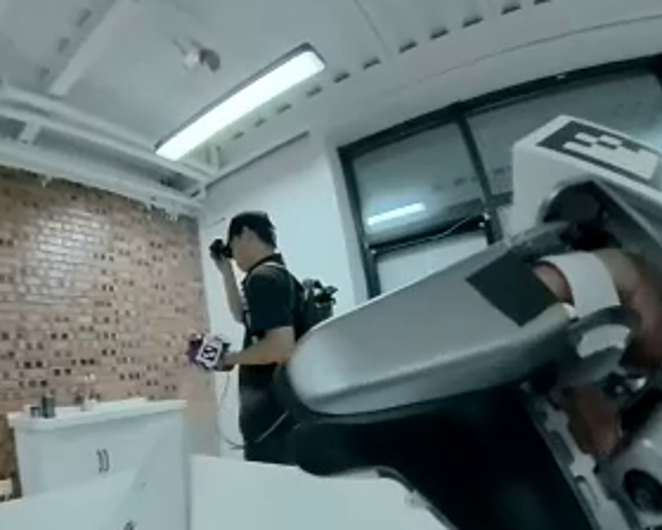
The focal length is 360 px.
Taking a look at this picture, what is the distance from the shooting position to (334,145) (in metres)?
3.08

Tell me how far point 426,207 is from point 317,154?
87.5cm

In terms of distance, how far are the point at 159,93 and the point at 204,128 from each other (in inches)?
20.55

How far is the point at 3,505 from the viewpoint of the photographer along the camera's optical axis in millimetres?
264

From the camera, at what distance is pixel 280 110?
291.6cm

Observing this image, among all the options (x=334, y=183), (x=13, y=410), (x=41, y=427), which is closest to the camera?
(x=41, y=427)

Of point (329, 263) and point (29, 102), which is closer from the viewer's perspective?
point (29, 102)

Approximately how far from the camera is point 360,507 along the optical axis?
0.38 metres

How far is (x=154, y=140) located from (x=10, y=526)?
3.01 m

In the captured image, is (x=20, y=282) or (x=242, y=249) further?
(x=20, y=282)

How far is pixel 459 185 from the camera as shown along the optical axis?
2.76 meters

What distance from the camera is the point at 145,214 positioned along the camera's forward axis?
108.22 inches

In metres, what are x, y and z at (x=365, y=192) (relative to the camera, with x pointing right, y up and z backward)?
(0.273, 0.560, -3.030)

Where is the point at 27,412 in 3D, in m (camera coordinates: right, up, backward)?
(-1.603, -0.733, -1.327)

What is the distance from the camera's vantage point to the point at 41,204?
1.90 meters

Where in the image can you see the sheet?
(133, 502)

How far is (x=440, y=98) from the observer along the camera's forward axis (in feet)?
9.04

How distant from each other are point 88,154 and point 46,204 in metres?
0.61
